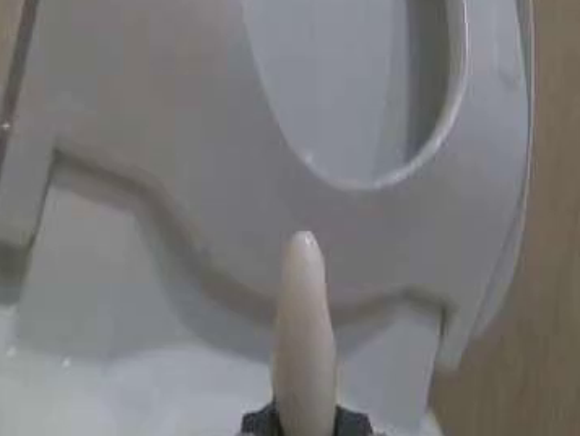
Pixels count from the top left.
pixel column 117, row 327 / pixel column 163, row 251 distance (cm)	4.2
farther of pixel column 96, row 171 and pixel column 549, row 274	pixel column 549, row 274
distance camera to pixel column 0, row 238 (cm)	28.5
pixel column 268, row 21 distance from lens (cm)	38.4
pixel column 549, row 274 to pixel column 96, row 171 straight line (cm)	64.5
